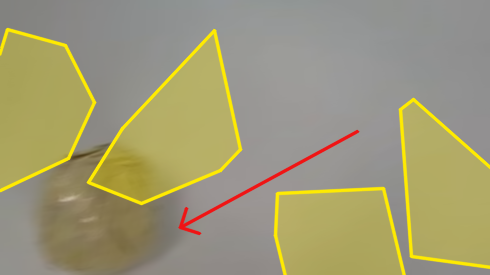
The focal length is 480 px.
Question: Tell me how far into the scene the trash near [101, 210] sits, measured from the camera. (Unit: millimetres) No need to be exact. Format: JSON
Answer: {"estimate_mm": 219}

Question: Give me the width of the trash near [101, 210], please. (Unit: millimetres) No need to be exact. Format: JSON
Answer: {"estimate_mm": 58}

